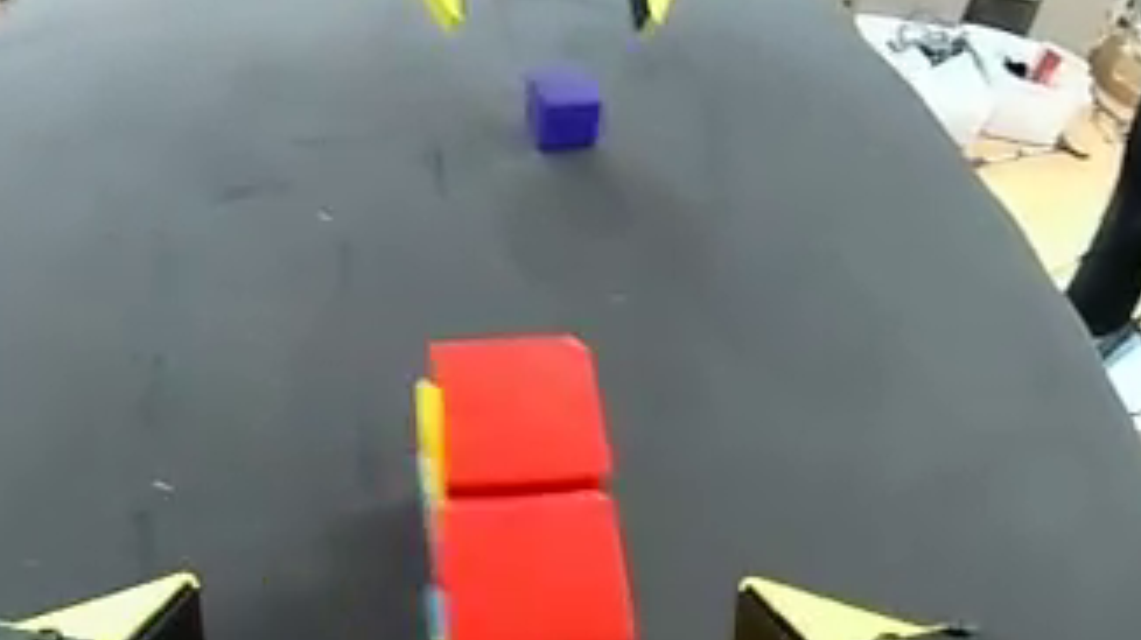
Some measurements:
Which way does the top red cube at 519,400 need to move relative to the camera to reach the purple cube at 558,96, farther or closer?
farther

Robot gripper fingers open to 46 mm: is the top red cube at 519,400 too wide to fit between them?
Nope

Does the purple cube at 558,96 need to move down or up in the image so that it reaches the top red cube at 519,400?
down

